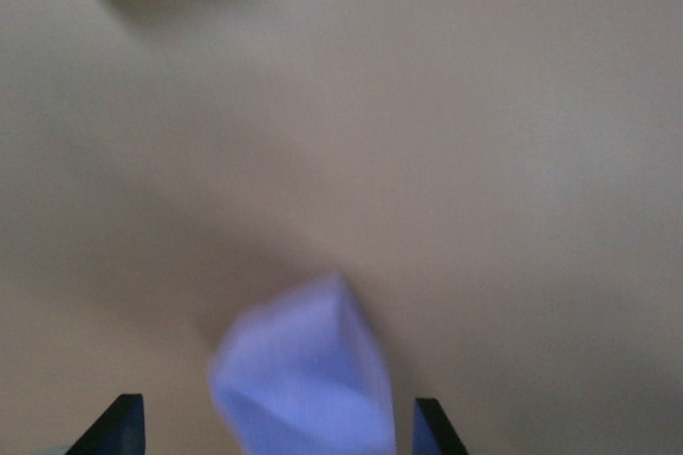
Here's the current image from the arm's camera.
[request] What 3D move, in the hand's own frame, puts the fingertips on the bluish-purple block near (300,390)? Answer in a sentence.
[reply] In the tool frame, the bluish-purple block near (300,390) is offset from the fingertips by 0.7 cm to the right, 0.7 cm up and 0.9 cm forward.
